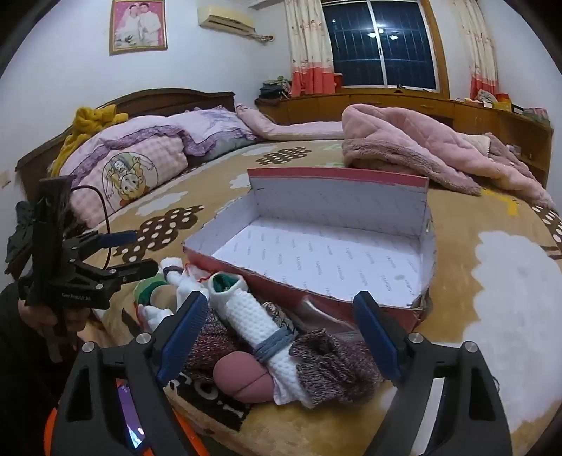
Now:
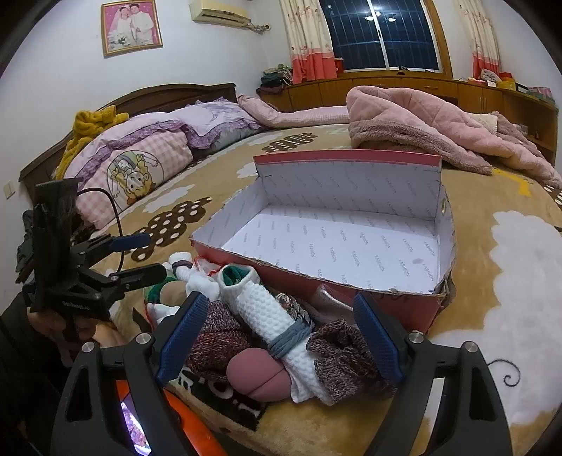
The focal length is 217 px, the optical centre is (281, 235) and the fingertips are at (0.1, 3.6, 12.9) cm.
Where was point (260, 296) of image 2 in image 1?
[248, 303]
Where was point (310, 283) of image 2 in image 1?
[295, 294]
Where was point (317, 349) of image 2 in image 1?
[299, 354]
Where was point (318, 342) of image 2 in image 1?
[300, 348]
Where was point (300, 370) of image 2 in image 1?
[283, 374]
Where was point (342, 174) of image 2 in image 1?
[332, 192]
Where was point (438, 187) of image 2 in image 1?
[423, 207]
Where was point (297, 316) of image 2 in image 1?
[281, 324]
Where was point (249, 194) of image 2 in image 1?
[241, 205]
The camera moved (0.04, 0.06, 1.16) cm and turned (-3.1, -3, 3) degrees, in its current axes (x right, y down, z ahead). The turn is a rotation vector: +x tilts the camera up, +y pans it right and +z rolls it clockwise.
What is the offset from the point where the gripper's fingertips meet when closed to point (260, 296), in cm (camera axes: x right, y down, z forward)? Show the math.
Same point in image 1: (248, 303)
Lens distortion: small
Without the rotation = (248, 303) rotated by (3.1, 3, -3) degrees = (263, 291)
Disparity in y = 291 - 296 = -5 px, too small to triangulate
Depth: about 14.7 cm
Right of the camera = (x - centre x) * depth / focal length = (260 - 281) * 14.7 / 217 = -1.4 cm
Down from the camera = (y - centre y) * depth / focal length = (296 - 235) * 14.7 / 217 = 4.1 cm
Offset = (right, down, depth) - fingertips = (-1.4, 4.1, 14.7) - (0.1, 3.6, 12.9) = (-1.5, 0.5, 1.8) cm
Is that point where the fingertips would close? no
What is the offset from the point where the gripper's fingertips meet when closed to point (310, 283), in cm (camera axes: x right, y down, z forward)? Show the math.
Same point in image 1: (295, 294)
Lens distortion: small
Without the rotation = (295, 294) rotated by (3.1, 3, -3) degrees = (309, 281)
Disparity in y = 281 - 283 = -2 px, too small to triangulate
Depth: about 16.2 cm
Right of the camera = (x - centre x) * depth / focal length = (310 - 281) * 16.2 / 217 = 2.2 cm
Down from the camera = (y - centre y) * depth / focal length = (283 - 235) * 16.2 / 217 = 3.6 cm
Offset = (right, down, depth) - fingertips = (2.2, 3.6, 16.2) - (0.1, 3.6, 12.9) = (2.1, 0.0, 3.3) cm
Is that point where the fingertips would close? no
